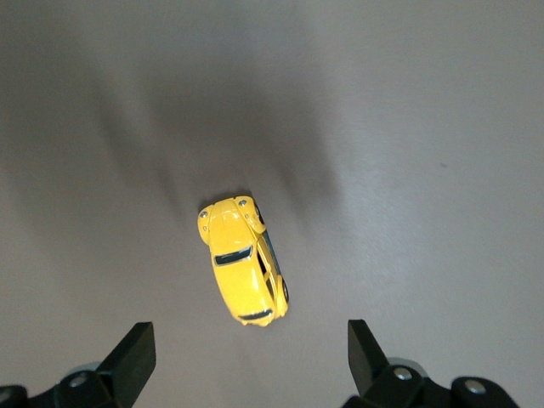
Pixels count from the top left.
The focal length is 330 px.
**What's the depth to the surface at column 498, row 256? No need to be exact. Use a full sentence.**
The depth of the surface at column 498, row 256 is 24 cm.

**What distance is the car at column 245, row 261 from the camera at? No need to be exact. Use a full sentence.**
In this image, the depth of the car at column 245, row 261 is roughly 22 cm.

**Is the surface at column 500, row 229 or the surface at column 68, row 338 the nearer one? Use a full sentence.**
Checking the surface at column 500, row 229 against the surface at column 68, row 338, the one with less depth is the surface at column 500, row 229.

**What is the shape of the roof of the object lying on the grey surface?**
The roof has a rounded, curved shape.

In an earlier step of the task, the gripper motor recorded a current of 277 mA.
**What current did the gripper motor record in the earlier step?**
The gripper motor recorded a current of 277 mA.

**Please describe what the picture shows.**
The picture shows a yellow toy car on a plain grey surface, with two black gripper fingers visible at the bottom edge.

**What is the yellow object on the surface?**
The yellow object is a toy car.

